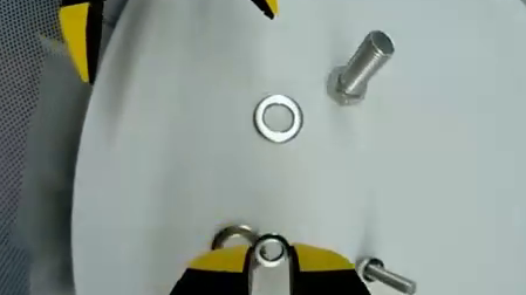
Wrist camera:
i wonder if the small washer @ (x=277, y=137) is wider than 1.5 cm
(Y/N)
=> Y
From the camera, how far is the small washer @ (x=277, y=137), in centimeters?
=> 17.3
